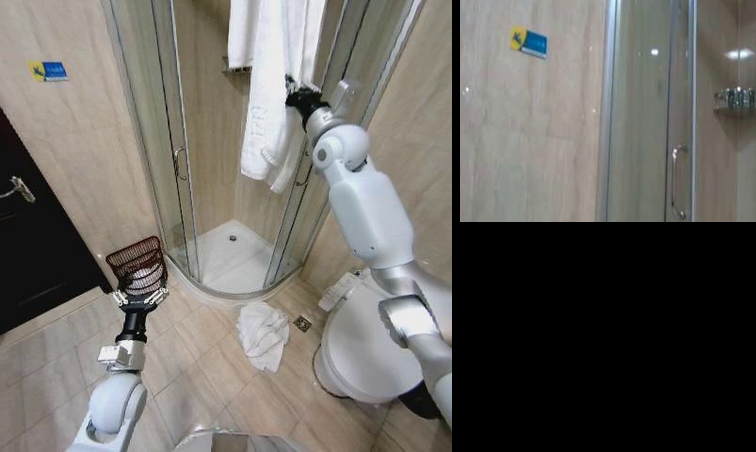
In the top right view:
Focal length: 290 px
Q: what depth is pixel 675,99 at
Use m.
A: 0.828 m.
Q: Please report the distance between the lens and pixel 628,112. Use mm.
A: 1166 mm.
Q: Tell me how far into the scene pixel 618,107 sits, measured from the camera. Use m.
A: 1.155 m.
